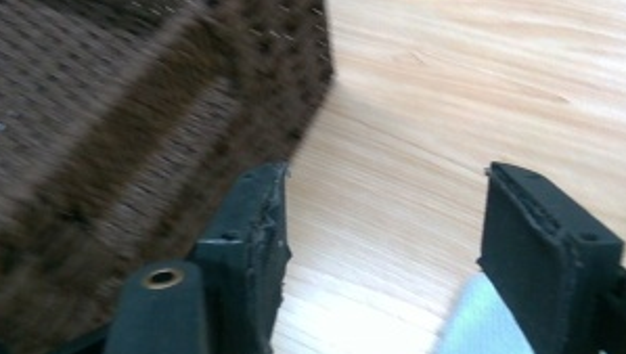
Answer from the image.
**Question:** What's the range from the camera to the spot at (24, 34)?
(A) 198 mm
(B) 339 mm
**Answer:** (B)

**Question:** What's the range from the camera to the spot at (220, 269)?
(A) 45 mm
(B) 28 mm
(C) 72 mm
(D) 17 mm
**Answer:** (C)

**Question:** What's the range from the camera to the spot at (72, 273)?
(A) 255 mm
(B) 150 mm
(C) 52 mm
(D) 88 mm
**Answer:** (B)

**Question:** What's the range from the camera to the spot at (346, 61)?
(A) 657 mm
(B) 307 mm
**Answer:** (B)

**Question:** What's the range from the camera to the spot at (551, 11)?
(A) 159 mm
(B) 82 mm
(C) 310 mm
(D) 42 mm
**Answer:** (C)

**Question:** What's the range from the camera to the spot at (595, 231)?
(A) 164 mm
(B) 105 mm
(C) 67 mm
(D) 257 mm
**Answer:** (C)

